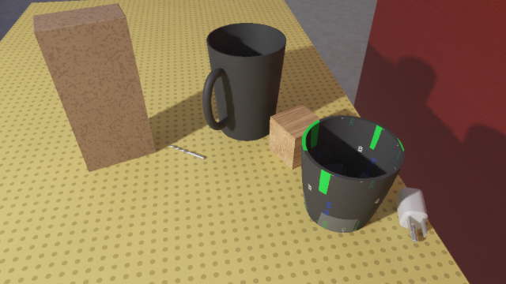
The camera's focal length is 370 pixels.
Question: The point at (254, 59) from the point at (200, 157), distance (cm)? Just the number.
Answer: 13.4

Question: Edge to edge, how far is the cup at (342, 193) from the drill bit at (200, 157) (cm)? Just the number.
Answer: 12.6

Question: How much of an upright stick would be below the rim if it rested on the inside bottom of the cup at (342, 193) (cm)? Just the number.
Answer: 7.9

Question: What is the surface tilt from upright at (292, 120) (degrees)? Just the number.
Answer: 90

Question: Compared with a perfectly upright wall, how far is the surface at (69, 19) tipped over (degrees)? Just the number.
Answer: 90

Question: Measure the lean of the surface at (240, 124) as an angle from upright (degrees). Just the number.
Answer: 4

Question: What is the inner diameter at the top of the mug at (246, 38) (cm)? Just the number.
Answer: 8.7

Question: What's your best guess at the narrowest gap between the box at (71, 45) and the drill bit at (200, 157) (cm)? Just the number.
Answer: 1.8

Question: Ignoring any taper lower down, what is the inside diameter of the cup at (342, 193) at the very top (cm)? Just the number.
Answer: 8.4

